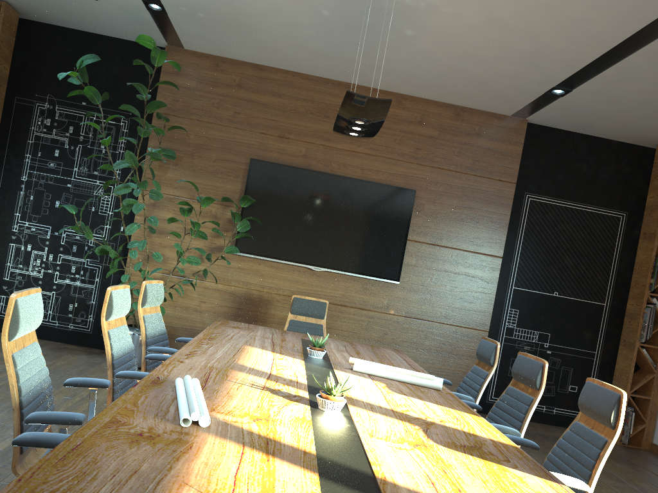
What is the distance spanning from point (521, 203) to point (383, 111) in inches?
154

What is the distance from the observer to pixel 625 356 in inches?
273

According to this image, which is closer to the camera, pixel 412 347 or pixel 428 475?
pixel 428 475

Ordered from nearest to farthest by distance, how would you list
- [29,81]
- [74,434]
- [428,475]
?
[74,434] < [428,475] < [29,81]

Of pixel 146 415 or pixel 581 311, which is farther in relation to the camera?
pixel 581 311

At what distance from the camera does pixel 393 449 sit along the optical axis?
2.27 m

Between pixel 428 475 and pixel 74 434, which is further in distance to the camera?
pixel 428 475

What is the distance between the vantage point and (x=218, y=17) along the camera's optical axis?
18.5ft

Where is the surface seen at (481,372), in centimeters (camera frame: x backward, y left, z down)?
(-468, -126, 82)

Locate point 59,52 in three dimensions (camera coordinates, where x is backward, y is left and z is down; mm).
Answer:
(-6754, 3198, -2618)

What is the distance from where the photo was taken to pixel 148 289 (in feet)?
14.1

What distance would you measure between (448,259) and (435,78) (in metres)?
2.14

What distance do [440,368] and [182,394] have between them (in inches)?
201

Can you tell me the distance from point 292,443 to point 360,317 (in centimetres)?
488

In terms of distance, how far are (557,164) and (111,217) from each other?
555 cm

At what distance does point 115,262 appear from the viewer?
20.4ft

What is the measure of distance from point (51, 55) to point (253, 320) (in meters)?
3.94

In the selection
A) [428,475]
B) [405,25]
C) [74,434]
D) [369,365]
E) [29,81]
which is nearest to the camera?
[74,434]

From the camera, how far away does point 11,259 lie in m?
6.76

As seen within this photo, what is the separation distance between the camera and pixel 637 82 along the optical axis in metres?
5.38

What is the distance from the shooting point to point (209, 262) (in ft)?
22.1

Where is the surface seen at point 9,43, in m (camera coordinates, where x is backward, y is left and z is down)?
(-6.45, 3.62, -2.60)

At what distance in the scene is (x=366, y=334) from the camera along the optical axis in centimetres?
696
